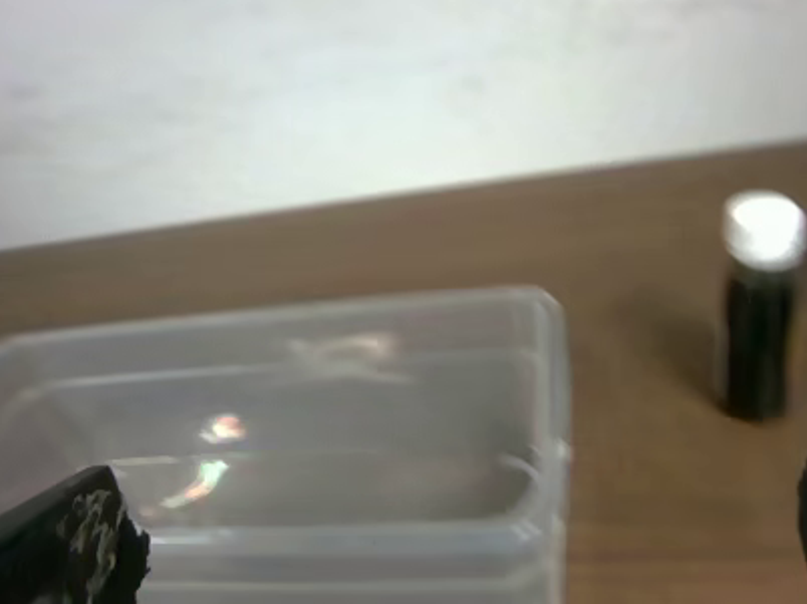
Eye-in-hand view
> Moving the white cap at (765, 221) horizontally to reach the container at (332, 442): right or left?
left
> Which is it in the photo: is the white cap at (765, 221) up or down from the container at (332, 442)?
up
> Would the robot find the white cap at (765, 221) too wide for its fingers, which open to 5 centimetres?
nope
